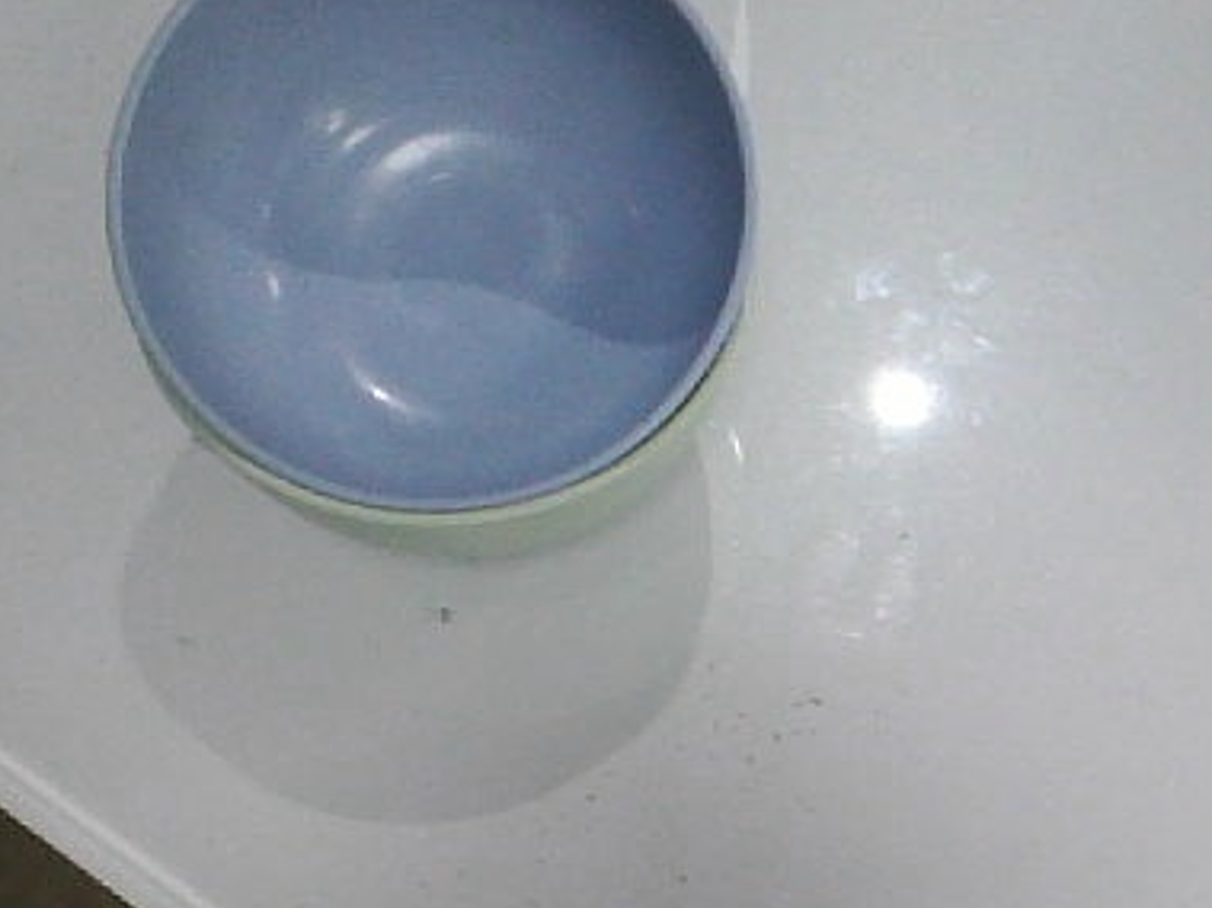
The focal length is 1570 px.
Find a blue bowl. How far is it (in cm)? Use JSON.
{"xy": [430, 190], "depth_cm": 39.3}
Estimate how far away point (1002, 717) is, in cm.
37.5
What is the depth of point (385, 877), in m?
0.351
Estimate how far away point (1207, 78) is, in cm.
45.6
